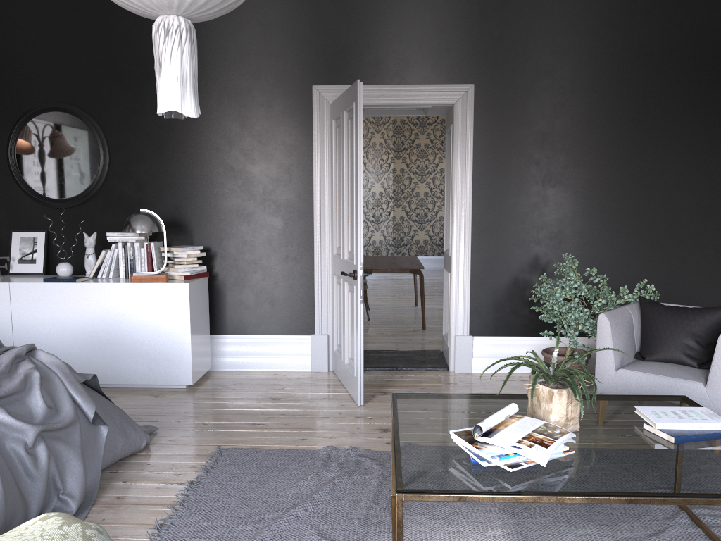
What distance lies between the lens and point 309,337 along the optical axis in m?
5.69

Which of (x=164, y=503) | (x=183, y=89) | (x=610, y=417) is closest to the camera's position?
(x=183, y=89)

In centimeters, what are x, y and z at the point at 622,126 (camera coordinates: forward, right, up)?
(536, 225, 134)

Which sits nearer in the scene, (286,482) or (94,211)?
(286,482)

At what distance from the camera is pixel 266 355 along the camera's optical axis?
5.71 metres

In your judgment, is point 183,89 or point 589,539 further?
point 589,539

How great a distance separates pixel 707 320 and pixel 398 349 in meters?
3.15

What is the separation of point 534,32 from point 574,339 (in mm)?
2630

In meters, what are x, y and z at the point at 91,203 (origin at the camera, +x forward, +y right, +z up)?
(5.61, -2.41, 0.72)

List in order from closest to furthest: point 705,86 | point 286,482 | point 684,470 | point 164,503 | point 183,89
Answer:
point 684,470, point 183,89, point 164,503, point 286,482, point 705,86

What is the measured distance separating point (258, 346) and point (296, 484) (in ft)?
8.15

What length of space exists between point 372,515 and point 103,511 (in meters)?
1.33

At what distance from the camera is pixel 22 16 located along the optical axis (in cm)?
543

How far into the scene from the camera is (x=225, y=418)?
4.43m

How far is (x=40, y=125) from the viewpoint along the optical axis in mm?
5515

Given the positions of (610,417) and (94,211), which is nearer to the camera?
(610,417)

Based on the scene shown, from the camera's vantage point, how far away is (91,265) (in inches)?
210

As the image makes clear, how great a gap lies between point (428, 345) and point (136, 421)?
3.31 metres

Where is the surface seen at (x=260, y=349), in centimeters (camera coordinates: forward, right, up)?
(570, -92, -60)

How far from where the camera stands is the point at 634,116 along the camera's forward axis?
535 centimetres

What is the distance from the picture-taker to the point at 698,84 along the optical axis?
530 centimetres

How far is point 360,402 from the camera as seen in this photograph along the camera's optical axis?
4.70m

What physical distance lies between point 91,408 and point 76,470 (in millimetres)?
370
